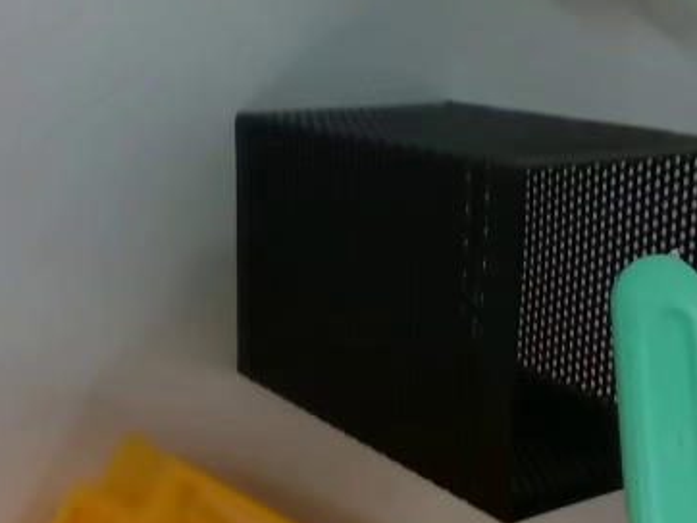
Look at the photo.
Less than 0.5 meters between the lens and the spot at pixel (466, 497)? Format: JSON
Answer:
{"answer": true}
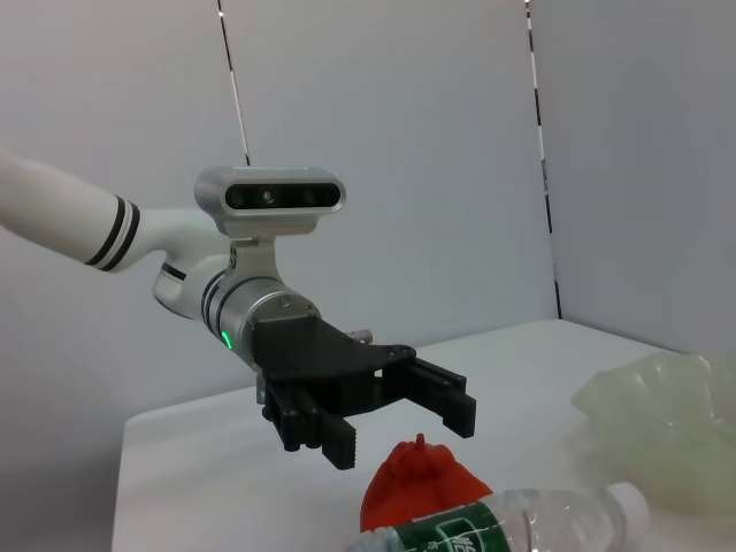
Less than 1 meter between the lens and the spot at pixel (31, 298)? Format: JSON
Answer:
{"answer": true}
